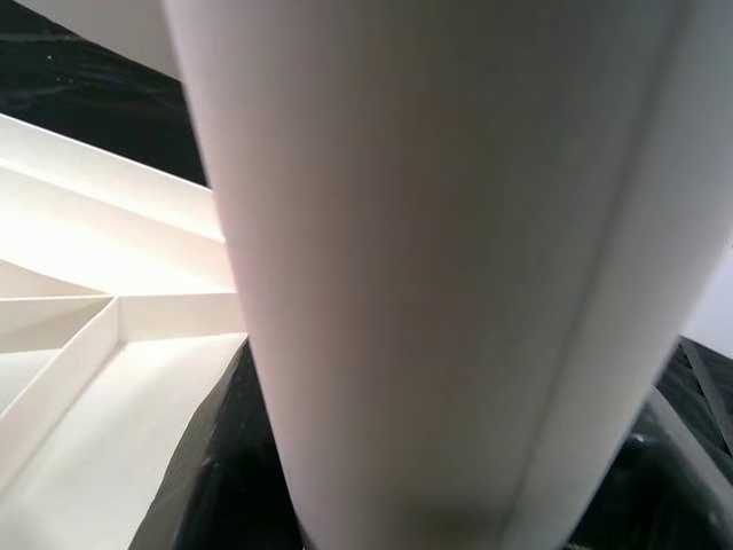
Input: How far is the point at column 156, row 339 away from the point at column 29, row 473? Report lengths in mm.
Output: approximately 85 millimeters
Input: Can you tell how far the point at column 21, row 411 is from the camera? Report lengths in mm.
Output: approximately 199 millimeters
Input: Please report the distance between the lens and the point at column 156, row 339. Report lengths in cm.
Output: approximately 25.6 centimeters
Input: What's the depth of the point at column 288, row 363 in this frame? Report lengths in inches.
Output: approximately 2.3 inches
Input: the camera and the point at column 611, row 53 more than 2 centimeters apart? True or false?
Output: true
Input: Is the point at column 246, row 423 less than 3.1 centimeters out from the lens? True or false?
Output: false
